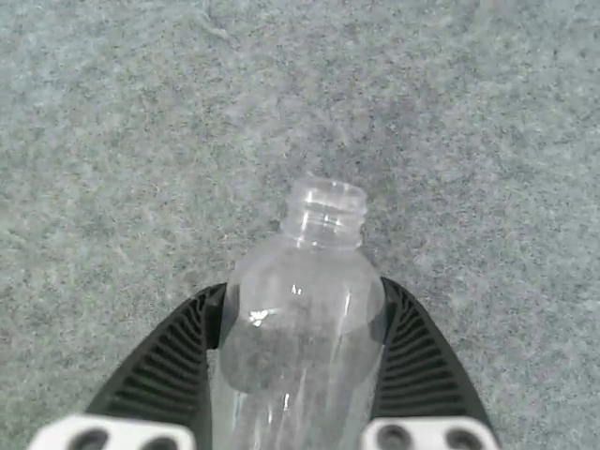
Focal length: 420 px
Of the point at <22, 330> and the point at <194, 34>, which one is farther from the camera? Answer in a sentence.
The point at <194, 34> sits farther back.
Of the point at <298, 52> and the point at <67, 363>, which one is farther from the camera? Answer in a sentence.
The point at <298, 52> sits farther back.
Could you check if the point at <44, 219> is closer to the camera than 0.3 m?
yes
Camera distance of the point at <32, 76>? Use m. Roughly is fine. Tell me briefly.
Close to 0.23 m.
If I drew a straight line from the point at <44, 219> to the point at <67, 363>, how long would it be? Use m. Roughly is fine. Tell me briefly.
0.07 m or so.
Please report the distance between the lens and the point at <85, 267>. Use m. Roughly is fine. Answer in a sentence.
Its depth is about 0.20 m.
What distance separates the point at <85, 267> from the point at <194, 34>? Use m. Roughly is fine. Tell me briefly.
Roughly 0.13 m.
